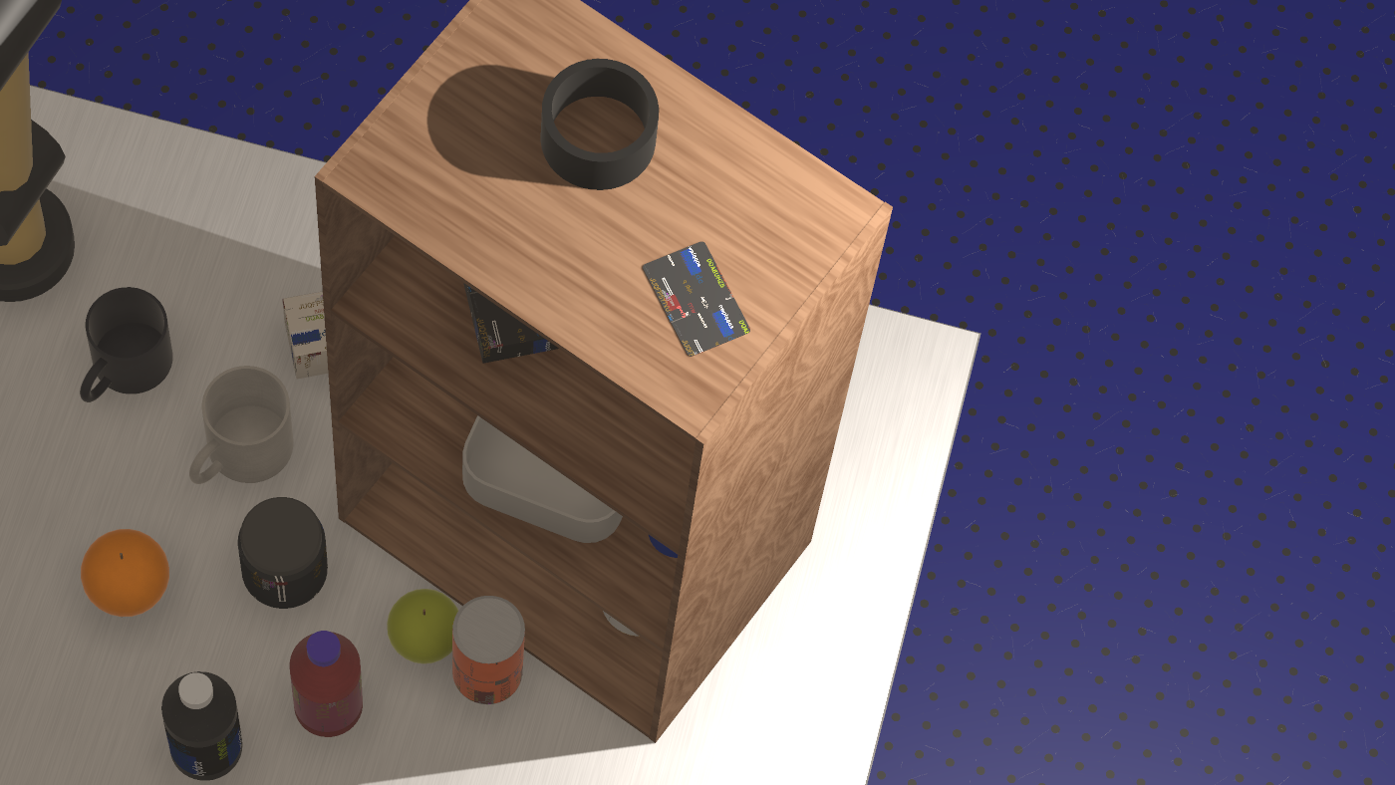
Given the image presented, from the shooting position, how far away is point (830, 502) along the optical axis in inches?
141.00

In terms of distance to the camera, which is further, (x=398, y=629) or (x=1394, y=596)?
(x=1394, y=596)

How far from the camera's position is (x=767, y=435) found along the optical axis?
303.2cm

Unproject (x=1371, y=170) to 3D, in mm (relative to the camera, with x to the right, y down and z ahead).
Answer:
(835, -275, 4582)

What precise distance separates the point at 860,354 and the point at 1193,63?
1.146m

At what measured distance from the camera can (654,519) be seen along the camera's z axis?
3.047 m

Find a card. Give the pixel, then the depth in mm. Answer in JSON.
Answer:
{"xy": [697, 299], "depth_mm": 2869}

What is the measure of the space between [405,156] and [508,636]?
62.5 cm

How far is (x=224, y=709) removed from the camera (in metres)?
3.327

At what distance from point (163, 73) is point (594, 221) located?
175.6 centimetres

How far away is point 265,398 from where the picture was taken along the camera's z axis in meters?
3.559

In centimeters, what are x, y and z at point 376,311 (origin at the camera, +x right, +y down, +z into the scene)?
(-27.0, -6.8, 310.8)

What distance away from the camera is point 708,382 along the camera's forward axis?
2.842 m

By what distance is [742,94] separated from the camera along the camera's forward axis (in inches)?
179.95

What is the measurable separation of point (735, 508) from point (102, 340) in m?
0.801

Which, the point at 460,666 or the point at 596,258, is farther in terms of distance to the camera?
the point at 460,666

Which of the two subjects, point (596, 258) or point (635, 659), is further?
point (635, 659)

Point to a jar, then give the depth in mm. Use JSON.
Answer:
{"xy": [282, 553], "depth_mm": 3423}

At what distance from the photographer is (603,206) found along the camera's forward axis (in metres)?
2.898
